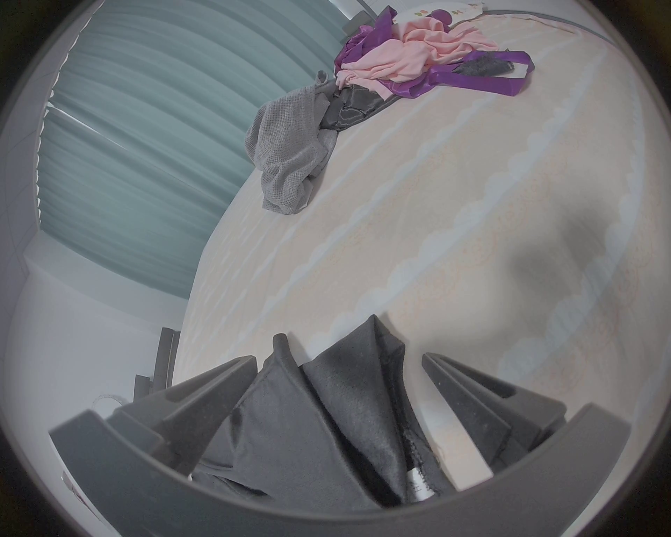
(1) Find the distance between pixel 257,316 and the camera. In metres, please.
Solution: ~0.218m
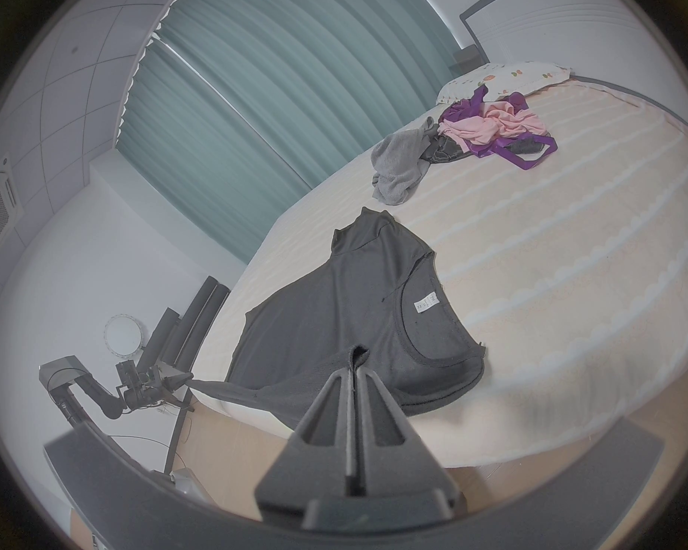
(2) Find the distance between pixel 195,281 and the camera. In metres, please.
Solution: ~2.063m
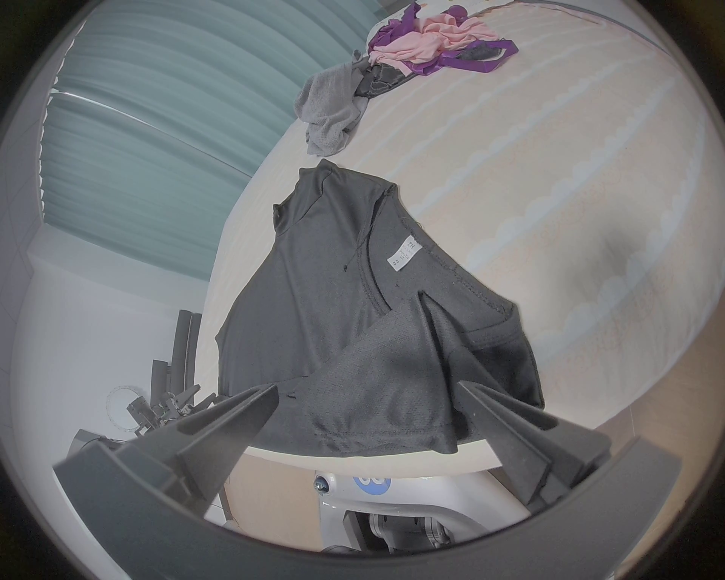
(3) Find the distance between pixel 521,354 and the camera. In metres, please.
Solution: ~0.093m
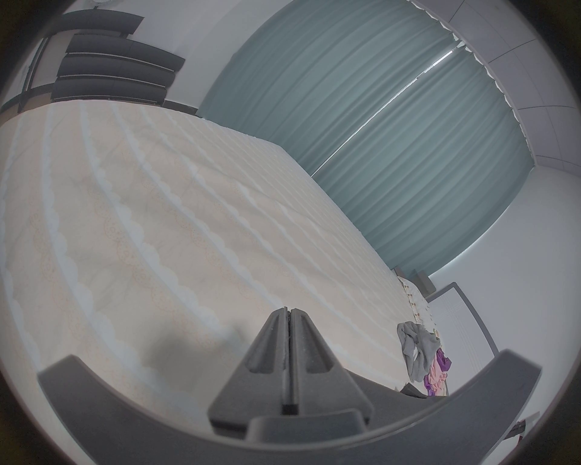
(4) Find the distance between pixel 286,139 and the camera. In metres, please.
Solution: ~1.433m
